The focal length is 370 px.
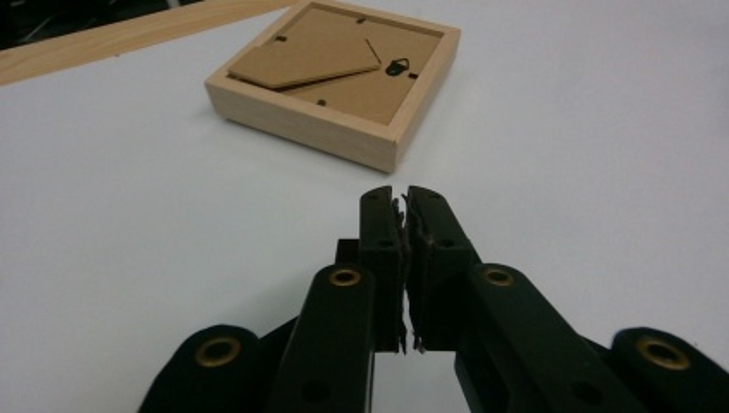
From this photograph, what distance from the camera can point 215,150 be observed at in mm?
224

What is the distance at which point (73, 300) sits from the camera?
167mm

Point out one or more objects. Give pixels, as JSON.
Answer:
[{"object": "small metal hanger", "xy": [396, 67]}]

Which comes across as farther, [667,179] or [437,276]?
[667,179]

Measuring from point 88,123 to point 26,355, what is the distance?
147 mm

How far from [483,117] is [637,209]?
101 millimetres

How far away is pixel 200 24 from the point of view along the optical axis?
13.61 inches

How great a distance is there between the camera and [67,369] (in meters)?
0.149

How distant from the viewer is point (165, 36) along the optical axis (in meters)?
0.332

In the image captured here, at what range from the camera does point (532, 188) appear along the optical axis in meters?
0.208

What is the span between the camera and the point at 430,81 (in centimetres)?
21.6

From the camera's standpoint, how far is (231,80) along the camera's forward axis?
0.710ft

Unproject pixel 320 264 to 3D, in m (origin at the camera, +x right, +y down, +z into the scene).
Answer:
(-0.020, 0.028, 0.179)

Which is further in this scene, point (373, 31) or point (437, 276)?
point (373, 31)

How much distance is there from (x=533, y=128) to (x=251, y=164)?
177mm

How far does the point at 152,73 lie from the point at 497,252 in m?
0.264

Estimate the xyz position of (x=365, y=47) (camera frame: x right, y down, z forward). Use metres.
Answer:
(0.002, -0.102, 0.239)

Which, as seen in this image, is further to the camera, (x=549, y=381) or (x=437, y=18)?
(x=437, y=18)
